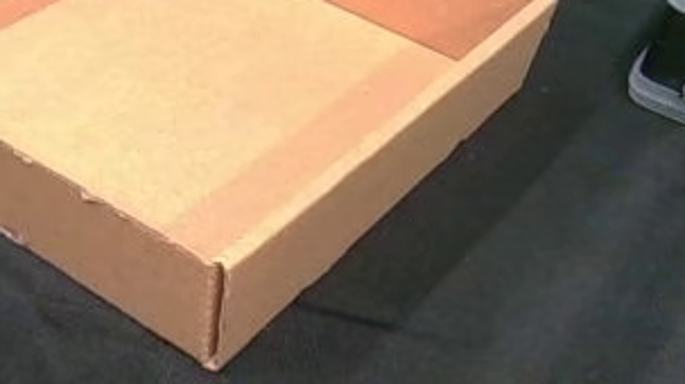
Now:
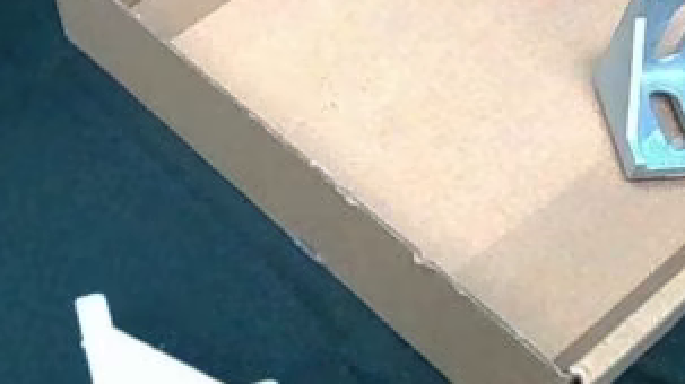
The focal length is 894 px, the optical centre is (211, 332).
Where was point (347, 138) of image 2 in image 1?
[46, 152]
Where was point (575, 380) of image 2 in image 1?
[218, 267]
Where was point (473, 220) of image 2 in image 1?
[158, 203]
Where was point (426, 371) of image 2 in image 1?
[120, 319]
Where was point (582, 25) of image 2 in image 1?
[244, 67]
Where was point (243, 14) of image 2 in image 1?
out of view
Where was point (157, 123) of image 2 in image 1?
out of view
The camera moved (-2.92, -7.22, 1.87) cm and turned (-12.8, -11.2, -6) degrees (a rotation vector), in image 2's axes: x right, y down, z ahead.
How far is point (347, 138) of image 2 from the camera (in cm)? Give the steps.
In image 1: (46, 152)
Lens distortion: small
Without the rotation = (46, 152) rotated by (12.8, 11.2, 6) degrees = (249, -73)
Disparity in y = -73 - 138 = -211 px
Pixels from centre = -73 - 332 = -405 px
Depth = (focal length * move down - pixels from centre * move ahead) / disparity = (894 * (-7.22) - (-405) * 1.87) / (-211) = (-6454.68 - (-757.35)) / (-211) = -5697.33 / (-211) = 27.0 cm
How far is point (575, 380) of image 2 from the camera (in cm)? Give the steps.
In image 1: (218, 267)
Lens distortion: small
Without the rotation = (218, 267) rotated by (12.8, 11.2, 6) degrees = (418, 66)
Disparity in y = 66 - 380 = -314 px
Pixels from centre = 66 - 332 = -266 px
Depth = (focal length * move down - pixels from centre * move ahead) / disparity = (894 * (-7.22) - (-266) * 1.87) / (-314) = (-6454.68 - (-497.42)) / (-314) = -5957.26 / (-314) = 19.0 cm
